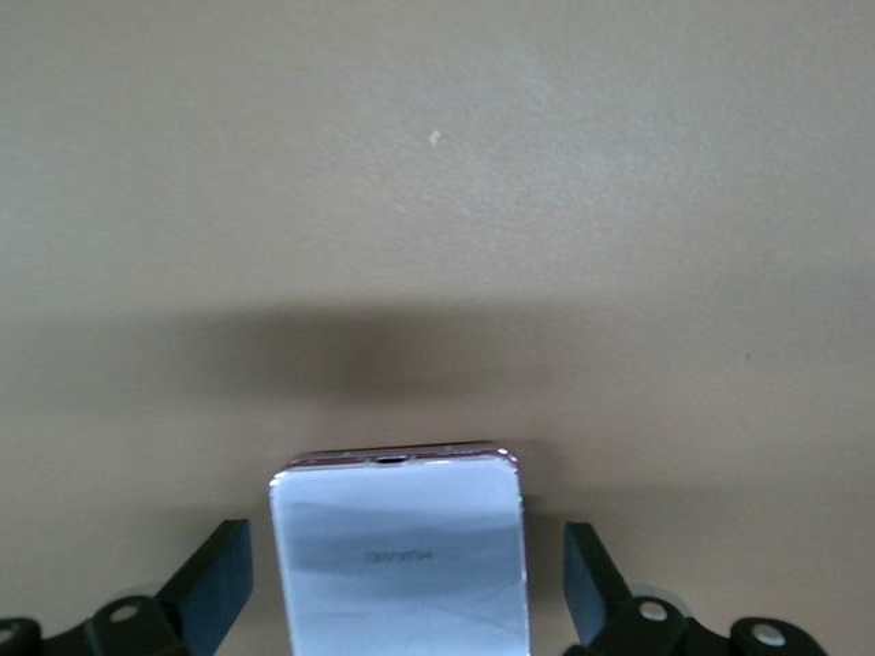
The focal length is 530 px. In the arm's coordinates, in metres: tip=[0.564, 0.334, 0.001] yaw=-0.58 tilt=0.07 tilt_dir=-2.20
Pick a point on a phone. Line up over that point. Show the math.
Phone: at (402, 552)
Spot straight below the gripper: (408, 534)
Gap right in the picture ~ -0.001 m
Gap up in the picture ~ -0.002 m
Picture right, in the arm's axes = (cos(yaw), sin(yaw)) = (cos(-0.58), sin(-0.58)) = (0.836, -0.548)
Picture up, in the arm's axes = (-sin(yaw), cos(yaw)) = (0.548, 0.836)
Move = gap right * picture right + gap up * picture up = -0.001 * (0.836, -0.548) + (-0.002) * (0.548, 0.836) = (-0.002, -0.001) m
Target = tip + move = (0.564, 0.334) + (-0.002, -0.001) = (0.562, 0.333) m
Length of the move = sqrt((-0.002)**2 + (-0.001)**2) = 0.002 m
Already lined up (within 0.02 m)? 0.002 < 0.02, so yes
